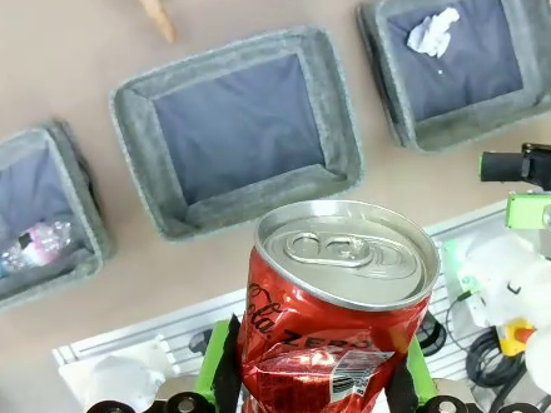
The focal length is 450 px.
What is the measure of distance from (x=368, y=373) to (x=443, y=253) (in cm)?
80.8

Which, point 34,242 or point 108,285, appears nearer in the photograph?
point 34,242

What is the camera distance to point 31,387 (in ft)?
5.49

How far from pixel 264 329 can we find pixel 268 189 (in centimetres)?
52.9

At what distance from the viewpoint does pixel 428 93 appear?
0.63m

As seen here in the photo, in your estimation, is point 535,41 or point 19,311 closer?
point 535,41

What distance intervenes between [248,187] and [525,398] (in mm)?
875

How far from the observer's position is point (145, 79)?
551 mm

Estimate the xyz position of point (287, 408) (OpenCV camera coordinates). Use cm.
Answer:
(0.3, 5.8, 12.3)

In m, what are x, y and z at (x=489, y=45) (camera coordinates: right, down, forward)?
(0.323, -0.251, 0.614)

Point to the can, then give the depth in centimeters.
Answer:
[329, 329], 10.9 centimeters

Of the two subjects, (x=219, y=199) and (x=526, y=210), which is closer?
(x=526, y=210)

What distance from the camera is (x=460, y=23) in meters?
0.60

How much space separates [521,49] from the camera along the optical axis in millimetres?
616

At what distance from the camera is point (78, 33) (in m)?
0.56

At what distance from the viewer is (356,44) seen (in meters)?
0.61

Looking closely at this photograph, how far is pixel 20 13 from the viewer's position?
0.54 metres

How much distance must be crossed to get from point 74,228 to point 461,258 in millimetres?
715
